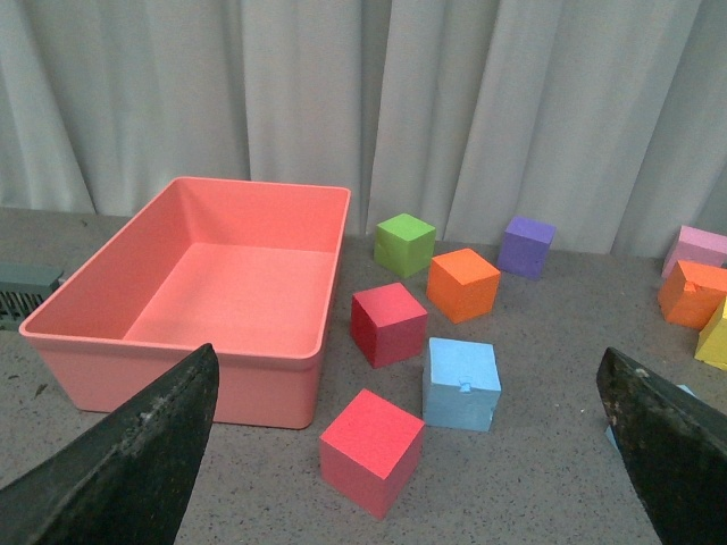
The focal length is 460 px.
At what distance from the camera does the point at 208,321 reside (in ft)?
1.74

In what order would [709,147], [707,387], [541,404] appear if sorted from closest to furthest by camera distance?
[541,404], [707,387], [709,147]

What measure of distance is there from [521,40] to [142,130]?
0.55 meters

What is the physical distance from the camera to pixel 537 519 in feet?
1.18

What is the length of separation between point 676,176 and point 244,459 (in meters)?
0.68

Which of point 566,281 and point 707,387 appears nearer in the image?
point 707,387

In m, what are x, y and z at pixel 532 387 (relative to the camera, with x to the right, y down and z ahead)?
(0.178, 0.114, 0.474)

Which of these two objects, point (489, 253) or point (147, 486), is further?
point (489, 253)

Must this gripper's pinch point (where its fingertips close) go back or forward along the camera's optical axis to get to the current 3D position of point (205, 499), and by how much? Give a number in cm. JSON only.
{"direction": "forward", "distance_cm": 25.3}

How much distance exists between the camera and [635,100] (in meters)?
0.58

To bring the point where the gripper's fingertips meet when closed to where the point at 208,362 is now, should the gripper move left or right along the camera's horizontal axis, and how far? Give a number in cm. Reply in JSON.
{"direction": "left", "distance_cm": 4.2}

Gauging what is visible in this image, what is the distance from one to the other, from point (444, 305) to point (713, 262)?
38.8 cm

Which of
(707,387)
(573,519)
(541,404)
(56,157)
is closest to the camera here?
(573,519)

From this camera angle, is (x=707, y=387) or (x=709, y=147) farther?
(x=709, y=147)

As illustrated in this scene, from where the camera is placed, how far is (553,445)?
0.42 m

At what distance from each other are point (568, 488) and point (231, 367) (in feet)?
0.98

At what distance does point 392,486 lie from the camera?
33.8 cm

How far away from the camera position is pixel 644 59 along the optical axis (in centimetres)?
55.6

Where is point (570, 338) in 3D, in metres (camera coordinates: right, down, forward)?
(0.252, 0.072, 0.546)

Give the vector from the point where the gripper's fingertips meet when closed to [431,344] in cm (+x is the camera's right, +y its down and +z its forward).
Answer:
(5.4, 4.3, 32.8)

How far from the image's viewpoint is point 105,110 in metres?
0.67

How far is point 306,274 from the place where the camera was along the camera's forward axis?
0.62m

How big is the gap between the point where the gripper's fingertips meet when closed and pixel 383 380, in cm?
37.9

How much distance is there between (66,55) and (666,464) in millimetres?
811

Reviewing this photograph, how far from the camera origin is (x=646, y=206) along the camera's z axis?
68.4cm

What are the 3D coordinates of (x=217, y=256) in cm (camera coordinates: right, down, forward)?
(-20.8, -3.3, 64.9)

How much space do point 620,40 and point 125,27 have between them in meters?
0.64
